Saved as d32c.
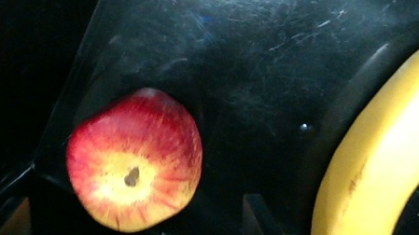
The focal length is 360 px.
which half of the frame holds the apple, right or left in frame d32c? left
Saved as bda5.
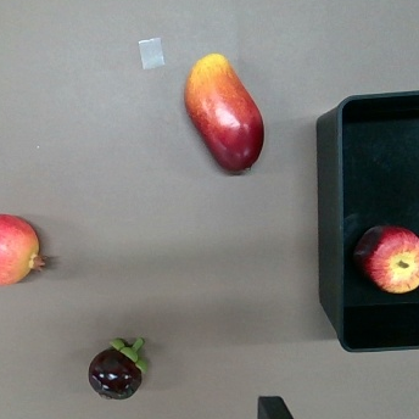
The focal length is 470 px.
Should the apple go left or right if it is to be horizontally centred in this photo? left
